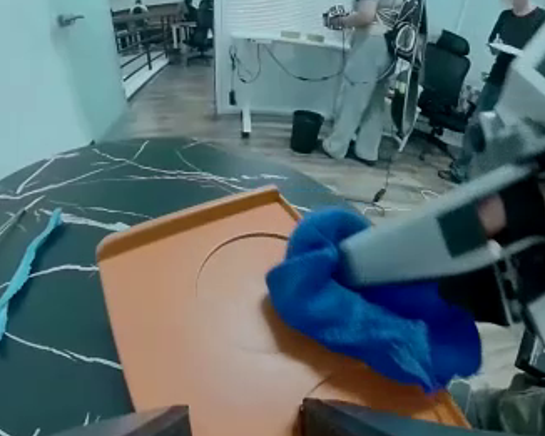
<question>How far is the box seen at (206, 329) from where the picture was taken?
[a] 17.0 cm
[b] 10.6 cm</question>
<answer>b</answer>
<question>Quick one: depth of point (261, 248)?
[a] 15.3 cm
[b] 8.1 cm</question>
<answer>a</answer>
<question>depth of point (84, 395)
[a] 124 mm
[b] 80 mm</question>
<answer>a</answer>
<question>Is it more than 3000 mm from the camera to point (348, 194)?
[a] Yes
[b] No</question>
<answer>b</answer>
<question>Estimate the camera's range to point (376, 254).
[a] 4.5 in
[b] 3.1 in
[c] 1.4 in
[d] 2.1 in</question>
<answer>a</answer>
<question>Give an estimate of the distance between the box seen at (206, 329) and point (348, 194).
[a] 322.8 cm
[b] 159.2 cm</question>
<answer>b</answer>
